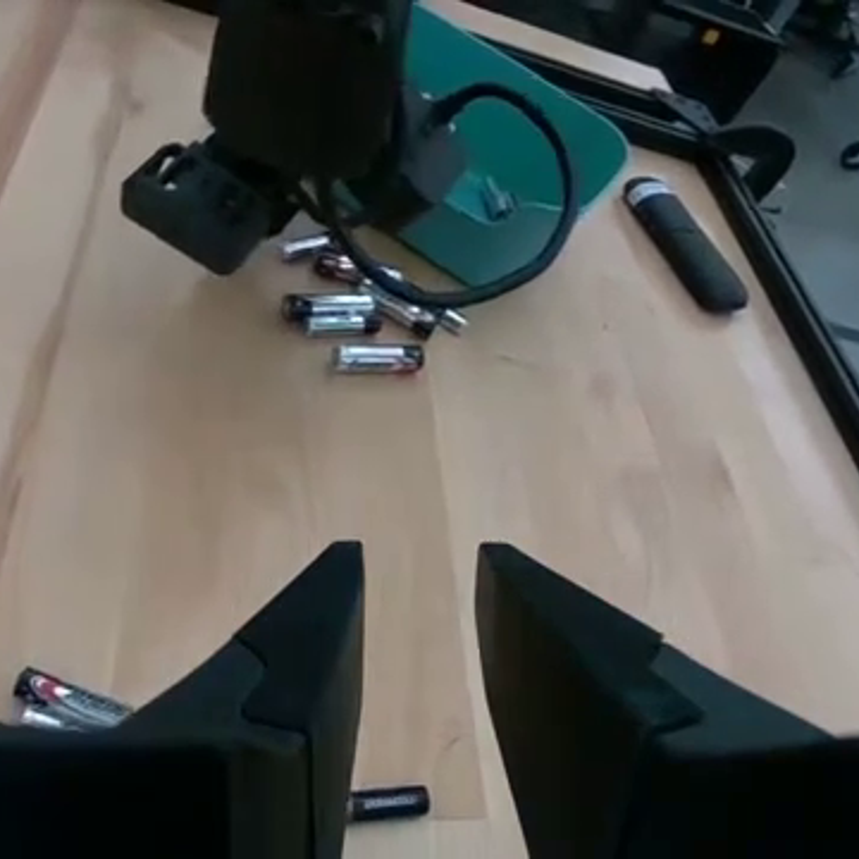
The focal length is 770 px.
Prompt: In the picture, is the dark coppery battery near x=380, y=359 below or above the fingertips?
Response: above

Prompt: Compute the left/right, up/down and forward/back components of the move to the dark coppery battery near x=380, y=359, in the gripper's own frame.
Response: right by 0.005 m, down by 0.051 m, forward by 0.299 m

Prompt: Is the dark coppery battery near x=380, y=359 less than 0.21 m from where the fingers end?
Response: no

